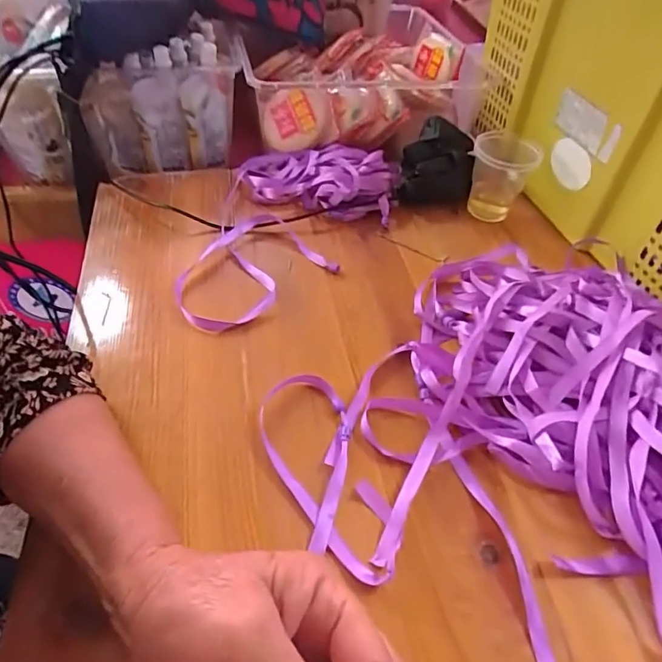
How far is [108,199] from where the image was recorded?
52.8cm

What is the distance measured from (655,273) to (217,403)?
1.280 ft

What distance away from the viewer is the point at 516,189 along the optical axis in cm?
51.5

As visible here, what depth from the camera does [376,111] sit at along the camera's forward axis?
590 mm

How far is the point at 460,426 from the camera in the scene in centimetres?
34.3

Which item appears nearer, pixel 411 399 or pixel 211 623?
pixel 211 623

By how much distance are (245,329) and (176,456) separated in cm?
11.8

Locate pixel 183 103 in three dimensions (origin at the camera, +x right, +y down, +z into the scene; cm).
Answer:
(-17.4, -26.7, 56.3)

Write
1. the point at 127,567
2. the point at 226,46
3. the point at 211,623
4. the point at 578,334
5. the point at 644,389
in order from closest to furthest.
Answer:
the point at 211,623
the point at 127,567
the point at 644,389
the point at 578,334
the point at 226,46

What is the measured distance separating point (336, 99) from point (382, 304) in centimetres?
30.4

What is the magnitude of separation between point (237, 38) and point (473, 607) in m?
0.628

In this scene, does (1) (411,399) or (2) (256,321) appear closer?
(1) (411,399)

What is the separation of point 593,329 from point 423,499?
0.624 ft

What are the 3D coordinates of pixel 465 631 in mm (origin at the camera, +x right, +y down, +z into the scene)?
(74, 164, 261)

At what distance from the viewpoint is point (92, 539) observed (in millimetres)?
225

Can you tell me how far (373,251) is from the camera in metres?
0.486

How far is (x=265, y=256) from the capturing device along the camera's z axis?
475mm

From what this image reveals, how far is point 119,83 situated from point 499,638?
61.9 centimetres

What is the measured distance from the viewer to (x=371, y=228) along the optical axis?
1.671ft

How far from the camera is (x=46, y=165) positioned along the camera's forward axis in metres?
0.579

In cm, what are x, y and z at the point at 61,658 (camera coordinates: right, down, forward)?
(-13.8, 16.7, 24.4)

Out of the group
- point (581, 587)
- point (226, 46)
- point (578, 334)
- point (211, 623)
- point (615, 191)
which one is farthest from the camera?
point (226, 46)

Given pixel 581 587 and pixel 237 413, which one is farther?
pixel 237 413
